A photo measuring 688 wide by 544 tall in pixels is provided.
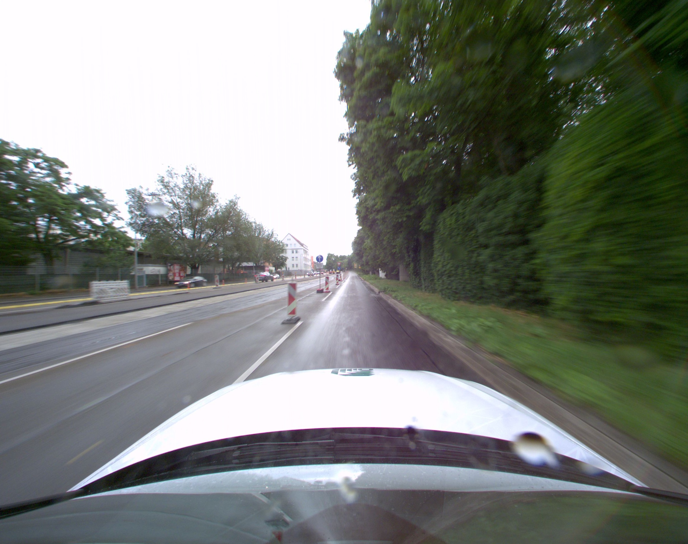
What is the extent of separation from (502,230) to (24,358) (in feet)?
38.3

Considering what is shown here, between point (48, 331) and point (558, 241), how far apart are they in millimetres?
12830

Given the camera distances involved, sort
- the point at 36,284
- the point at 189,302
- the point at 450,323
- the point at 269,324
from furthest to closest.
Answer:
the point at 36,284, the point at 189,302, the point at 269,324, the point at 450,323

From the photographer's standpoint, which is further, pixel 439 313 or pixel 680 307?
pixel 439 313

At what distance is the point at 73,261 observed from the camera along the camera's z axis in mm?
34820

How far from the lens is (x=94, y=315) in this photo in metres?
9.22

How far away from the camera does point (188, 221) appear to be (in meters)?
40.8

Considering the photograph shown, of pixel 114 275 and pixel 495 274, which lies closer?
pixel 495 274

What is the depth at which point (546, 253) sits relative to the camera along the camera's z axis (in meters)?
5.35

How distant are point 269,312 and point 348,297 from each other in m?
6.75

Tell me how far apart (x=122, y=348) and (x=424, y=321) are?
7206mm

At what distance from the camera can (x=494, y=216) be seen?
27.2ft

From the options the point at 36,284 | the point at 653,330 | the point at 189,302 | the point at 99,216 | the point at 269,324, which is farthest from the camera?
the point at 99,216

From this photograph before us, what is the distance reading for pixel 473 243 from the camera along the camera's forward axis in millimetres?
9802

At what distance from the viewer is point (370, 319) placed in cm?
839

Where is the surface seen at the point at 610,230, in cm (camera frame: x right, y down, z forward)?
(421, -64, 414)

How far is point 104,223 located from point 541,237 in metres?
36.2

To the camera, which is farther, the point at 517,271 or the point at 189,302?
the point at 189,302

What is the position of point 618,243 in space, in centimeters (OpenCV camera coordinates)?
(428, -42, 408)

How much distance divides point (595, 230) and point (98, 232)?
1435 inches

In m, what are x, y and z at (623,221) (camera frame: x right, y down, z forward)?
(4.25, -0.75, 3.99)

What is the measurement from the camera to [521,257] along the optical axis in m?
7.56

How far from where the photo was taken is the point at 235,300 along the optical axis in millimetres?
15149
